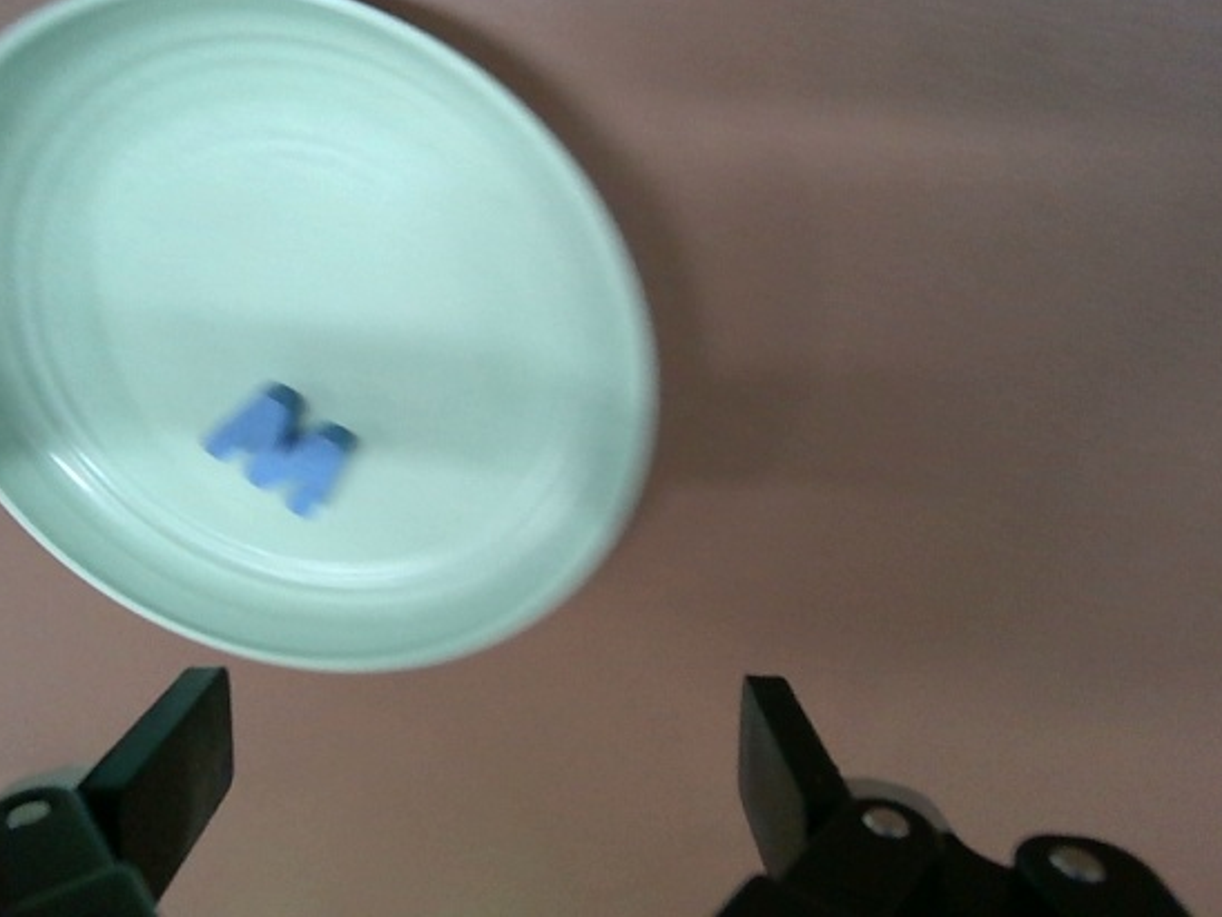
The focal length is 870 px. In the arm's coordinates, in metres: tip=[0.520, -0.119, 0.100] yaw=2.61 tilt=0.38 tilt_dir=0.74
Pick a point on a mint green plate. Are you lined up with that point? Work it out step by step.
Mint green plate: at (268, 184)
Spot straight below the gripper: (541, 465)
Gap right in the picture: about -0.071 m
Gap up in the picture: about 0.079 m
Picture right, in the arm's axes = (cos(yaw), sin(yaw)) = (cos(2.61), sin(2.61)) = (-0.862, 0.507)
Picture up, in the arm's axes = (-sin(yaw), cos(yaw)) = (-0.507, -0.862)
Move = gap right * picture right + gap up * picture up = -0.071 * (-0.862, 0.507) + 0.079 * (-0.507, -0.862) = (0.021, -0.104) m
Goal = tip + move = (0.520, -0.119) + (0.021, -0.104) = (0.541, -0.223) m
Distance to move = sqrt(0.021^2 + (-0.104)^2) = 0.106 m
Lined up (within 0.02 m)? 0.106 >= 0.02, so no
